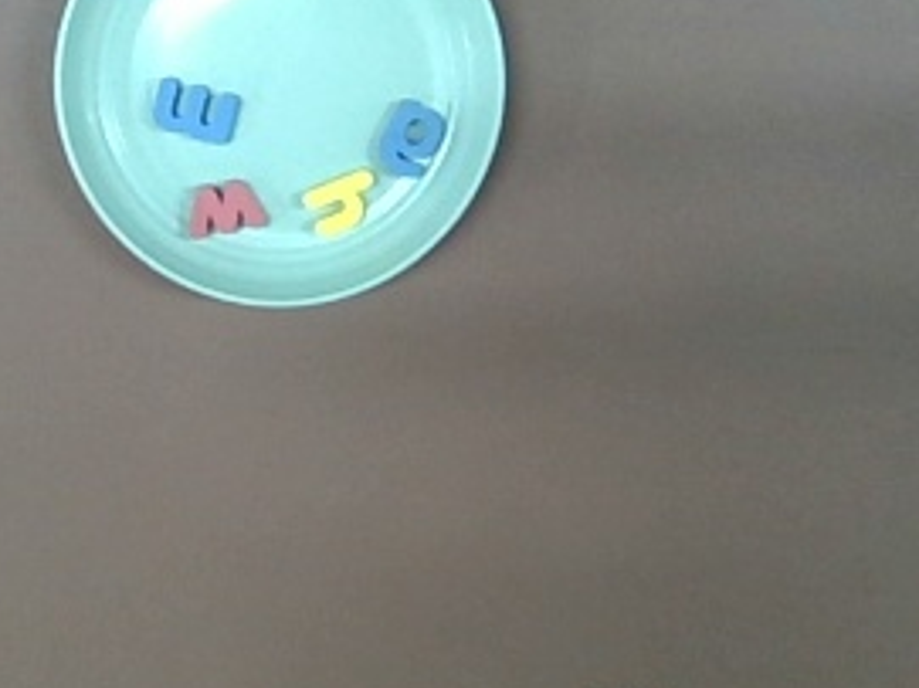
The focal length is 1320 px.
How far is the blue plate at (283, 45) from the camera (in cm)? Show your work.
True size: about 19.9 cm
Opposite edges: (55, 83), (503, 83)
Apparent size = 503 - 55 = 448 px
Depth = focal length * true size / apparent size = 1320 * 19.9 / 448 = 58.6 cm
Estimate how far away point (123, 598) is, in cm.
66.0
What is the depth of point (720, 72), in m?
0.604
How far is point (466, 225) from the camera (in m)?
0.619
